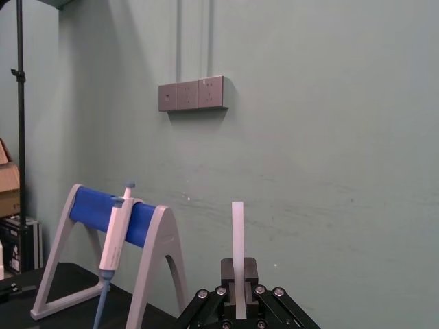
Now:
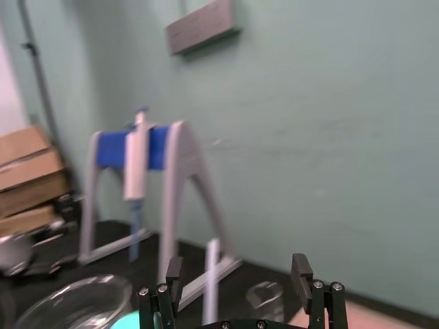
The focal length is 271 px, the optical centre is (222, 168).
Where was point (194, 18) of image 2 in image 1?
[187, 88]
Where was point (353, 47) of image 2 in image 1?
[320, 150]
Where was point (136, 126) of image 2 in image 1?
[121, 201]
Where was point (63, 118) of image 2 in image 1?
[32, 137]
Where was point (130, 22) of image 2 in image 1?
[125, 70]
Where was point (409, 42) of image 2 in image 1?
[362, 158]
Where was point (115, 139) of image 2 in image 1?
[94, 198]
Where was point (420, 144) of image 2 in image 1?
[364, 242]
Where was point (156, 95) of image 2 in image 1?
[137, 142]
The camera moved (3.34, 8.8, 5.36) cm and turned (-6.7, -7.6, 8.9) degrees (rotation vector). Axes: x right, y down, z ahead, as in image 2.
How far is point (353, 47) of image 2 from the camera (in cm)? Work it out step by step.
Same point in image 1: (320, 150)
Lens distortion: small
With the camera's turn undone = (320, 150) rotated by (6.7, 7.6, -8.9) degrees = (358, 97)
Shift in y = 97 - 47 = 50 px
Pixels from centre = 97 - 168 = -71 px
Depth = (focal length * move down - pixels from centre * move ahead) / shift = (271 * 8.8 - (-71) * 5.36) / 50 = (2384.8 - (-380.56)) / 50 = 2765.36 / 50 = 55.3 cm
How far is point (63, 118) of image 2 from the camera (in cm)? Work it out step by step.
Same point in image 1: (32, 137)
Lens distortion: small
With the camera's turn undone = (32, 137) rotated by (6.7, 7.6, -8.9) degrees = (75, 134)
Shift in y = 134 - 118 = 16 px
Pixels from centre = 134 - 168 = -34 px
Depth = (focal length * move down - pixels from centre * move ahead) / shift = (271 * 8.8 - (-34) * 5.36) / 16 = (2384.8 - (-182.24)) / 16 = 2567.04 / 16 = 160.4 cm
